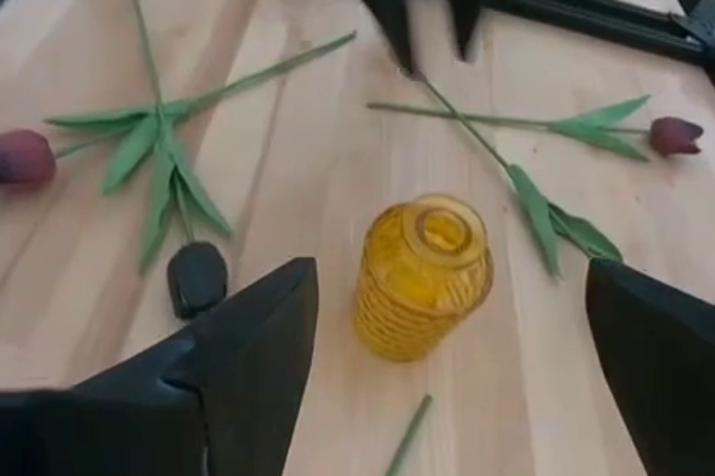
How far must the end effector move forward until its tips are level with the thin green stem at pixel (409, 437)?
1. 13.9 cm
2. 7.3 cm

1

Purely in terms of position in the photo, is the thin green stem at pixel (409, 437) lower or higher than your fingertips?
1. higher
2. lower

2

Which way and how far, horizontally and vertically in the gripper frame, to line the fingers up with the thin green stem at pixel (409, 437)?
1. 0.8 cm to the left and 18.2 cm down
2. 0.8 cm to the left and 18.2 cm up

1

